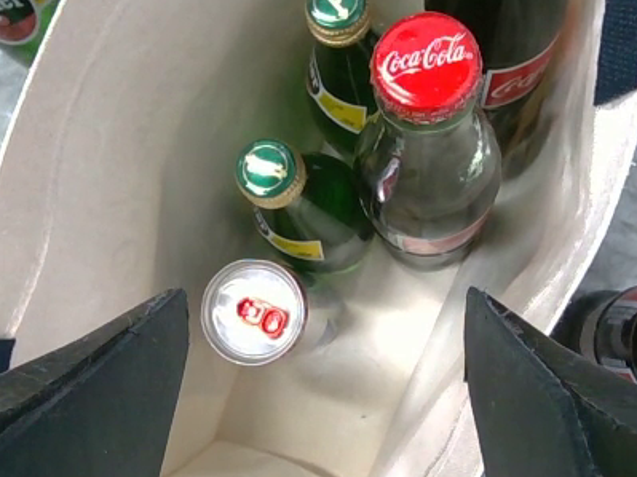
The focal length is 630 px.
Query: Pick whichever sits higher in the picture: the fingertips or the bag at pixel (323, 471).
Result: the fingertips
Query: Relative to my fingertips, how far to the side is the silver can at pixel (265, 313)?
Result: left by 3.3 cm
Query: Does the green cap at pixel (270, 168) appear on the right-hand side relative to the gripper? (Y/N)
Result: N
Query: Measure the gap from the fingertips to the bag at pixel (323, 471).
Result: 29.8 cm
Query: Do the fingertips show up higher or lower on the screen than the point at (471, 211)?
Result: lower
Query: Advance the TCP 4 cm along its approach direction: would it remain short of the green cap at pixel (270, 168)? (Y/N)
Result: Y
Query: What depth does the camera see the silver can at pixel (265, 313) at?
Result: 30.3 cm
